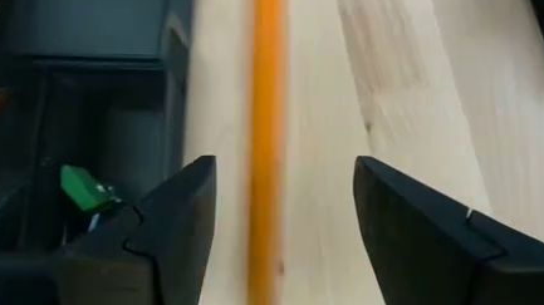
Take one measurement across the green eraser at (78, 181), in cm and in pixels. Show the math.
Physical span ~ 2.8 cm
Opposite edges: (62, 165), (106, 209)
Span in pixels = sqrt((106 - 62)**2 + (209 - 165)**2) = 62 px
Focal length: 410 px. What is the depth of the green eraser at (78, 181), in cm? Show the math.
Distance = focal length * physical span / span in pixels = 410 * 2.8 / 62 = 18.5 cm
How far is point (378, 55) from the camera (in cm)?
20.0
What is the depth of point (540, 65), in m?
0.196
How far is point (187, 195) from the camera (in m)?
0.081
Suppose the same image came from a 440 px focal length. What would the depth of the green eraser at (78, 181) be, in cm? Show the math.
Distance = focal length * physical span / span in pixels = 440 * 2.8 / 62 = 19.9 cm
